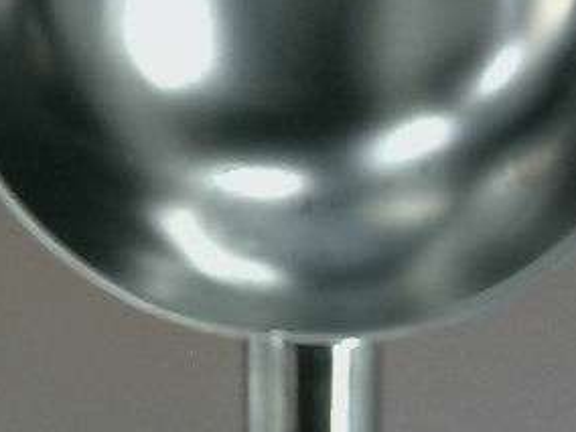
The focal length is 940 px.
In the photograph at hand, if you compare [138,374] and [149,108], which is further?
[138,374]

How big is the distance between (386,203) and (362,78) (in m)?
0.016

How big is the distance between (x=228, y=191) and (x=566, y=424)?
0.746 feet

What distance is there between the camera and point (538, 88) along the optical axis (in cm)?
11.5

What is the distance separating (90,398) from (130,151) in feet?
0.655

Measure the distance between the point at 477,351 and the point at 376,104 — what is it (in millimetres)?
203

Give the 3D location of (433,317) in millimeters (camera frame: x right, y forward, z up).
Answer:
(17, 110, -12)

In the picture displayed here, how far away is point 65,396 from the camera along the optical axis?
0.296 m

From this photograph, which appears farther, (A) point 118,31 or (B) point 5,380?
(B) point 5,380

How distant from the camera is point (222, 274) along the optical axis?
110 millimetres

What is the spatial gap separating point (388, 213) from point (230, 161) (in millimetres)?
20

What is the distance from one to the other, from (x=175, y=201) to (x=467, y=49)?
4.0 cm

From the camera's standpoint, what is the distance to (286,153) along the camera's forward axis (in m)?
0.114

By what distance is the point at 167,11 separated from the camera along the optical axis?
0.378 ft

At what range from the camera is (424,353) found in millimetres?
302

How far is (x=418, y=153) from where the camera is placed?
113mm

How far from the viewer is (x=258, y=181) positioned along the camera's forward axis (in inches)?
4.45

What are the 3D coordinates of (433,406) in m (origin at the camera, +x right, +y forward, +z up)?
(0.046, 0.304, -0.061)

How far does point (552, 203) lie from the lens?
4.39 inches

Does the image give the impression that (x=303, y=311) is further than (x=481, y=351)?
No

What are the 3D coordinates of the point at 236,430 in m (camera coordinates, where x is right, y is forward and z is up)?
(-0.017, 0.301, -0.069)
